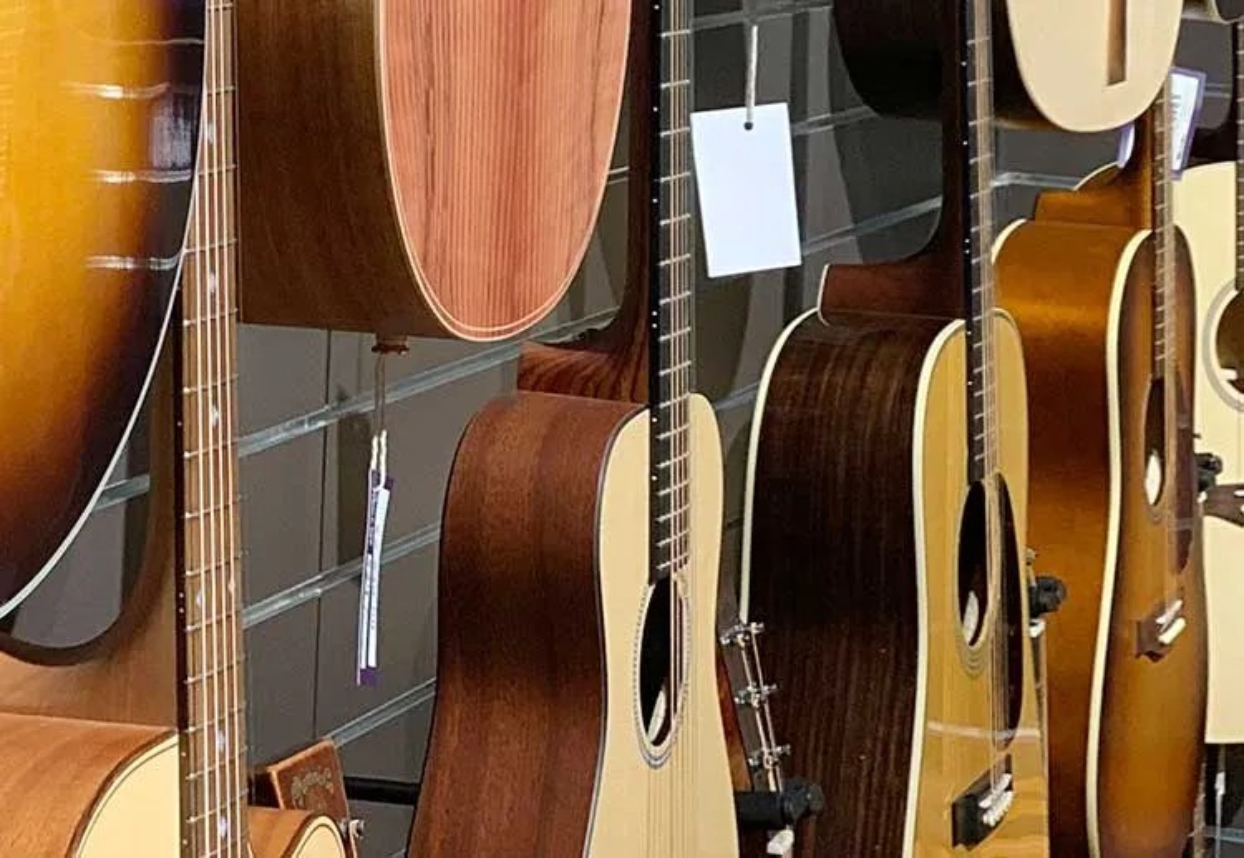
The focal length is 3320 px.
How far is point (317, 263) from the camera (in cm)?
178.4
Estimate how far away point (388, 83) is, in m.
1.74
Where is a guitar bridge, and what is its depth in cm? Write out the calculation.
Pixel: (982, 807)
Edges: (956, 845), (1009, 757)
Size in pixels = √((1009 - 956)² + (845 - 757)²) = 103 px
Physical size ≈ 7.9 cm
Distance from the camera = focal length · physical size / size in pixels = 3320 · 7.9 / 103 = 254.6 cm
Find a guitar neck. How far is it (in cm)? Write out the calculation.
Pixel: (1163, 231)
Edges: (1163, 377), (1166, 78)
Size in pixels = √((1166 - 1163)² + (377 - 78)²) = 299 px
Physical size ≈ 26.1 cm
Distance from the camera = focal length · physical size / size in pixels = 3320 · 26.1 / 299 = 289.8 cm
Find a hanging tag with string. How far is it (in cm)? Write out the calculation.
Pixel: (375, 526)
Edges: (365, 682), (385, 341)
Size in pixels = √((385 - 365)² + (682 - 341)²) = 342 px
Physical size ≈ 21.6 cm
Distance from the camera = focal length · physical size / size in pixels = 3320 · 21.6 / 342 = 209.7 cm
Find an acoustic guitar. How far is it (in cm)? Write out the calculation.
Pixel: (1117, 500)
Edges: (1130, 852), (1156, 102)
Size in pixels = √((1156 - 1130)² + (852 - 102)²) = 750 px
Physical size ≈ 64.7 cm
Distance from the camera = focal length · physical size / size in pixels = 3320 · 64.7 / 750 = 286.4 cm
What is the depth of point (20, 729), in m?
1.70
